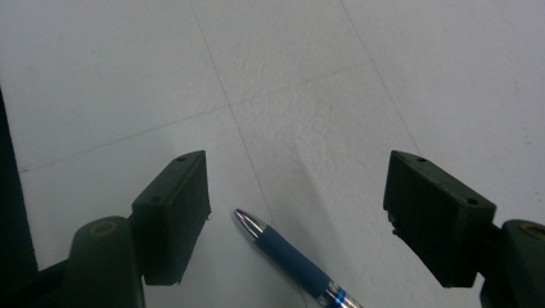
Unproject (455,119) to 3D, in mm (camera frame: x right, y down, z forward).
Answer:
(112, -20, 169)

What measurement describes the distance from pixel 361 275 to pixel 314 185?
0.051 metres

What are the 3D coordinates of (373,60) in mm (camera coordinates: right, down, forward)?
(63, -57, 172)

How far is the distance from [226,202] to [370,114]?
96 millimetres

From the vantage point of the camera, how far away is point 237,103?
0.511 feet

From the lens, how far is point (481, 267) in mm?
69

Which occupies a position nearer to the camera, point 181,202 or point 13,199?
point 181,202

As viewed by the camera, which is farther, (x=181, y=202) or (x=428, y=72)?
(x=428, y=72)

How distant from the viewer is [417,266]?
14.5 centimetres

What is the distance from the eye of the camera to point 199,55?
6.31 inches

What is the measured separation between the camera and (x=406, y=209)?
0.290ft

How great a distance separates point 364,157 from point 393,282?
0.067 m

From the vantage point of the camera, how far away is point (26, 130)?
0.140 metres

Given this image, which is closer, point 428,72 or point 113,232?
point 113,232

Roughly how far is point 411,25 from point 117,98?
0.611 feet

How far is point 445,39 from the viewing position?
183mm

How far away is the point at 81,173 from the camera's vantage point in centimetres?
13.8

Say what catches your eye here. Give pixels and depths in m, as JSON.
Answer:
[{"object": "blue pen", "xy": [289, 261], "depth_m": 0.130}]
